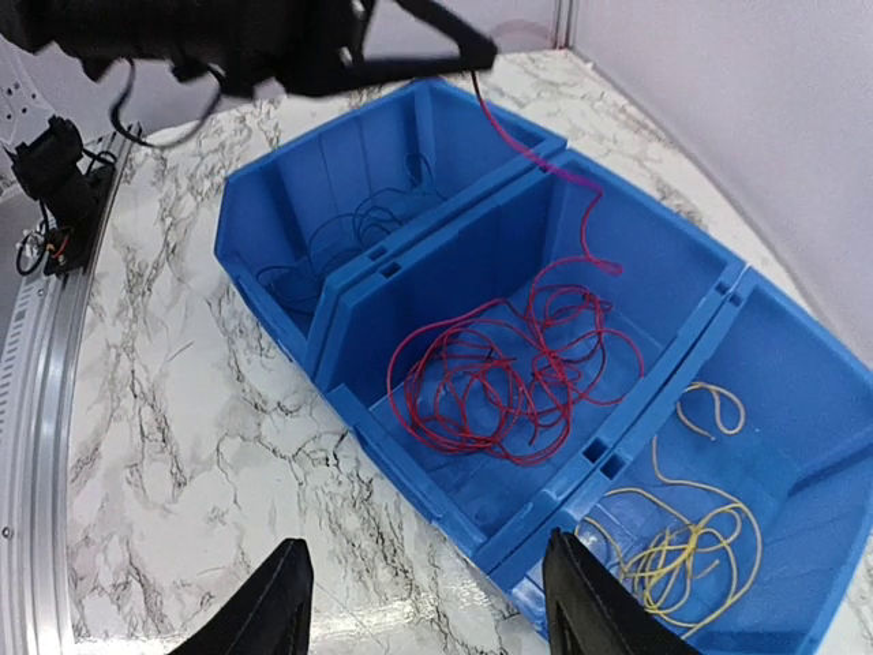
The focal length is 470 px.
Starting from the current fingertip position, how should the arm move in the gripper frame to reach the blue bin at <322, 210>, in m?
left 0.087 metres, up 0.005 metres and forward 0.330 metres
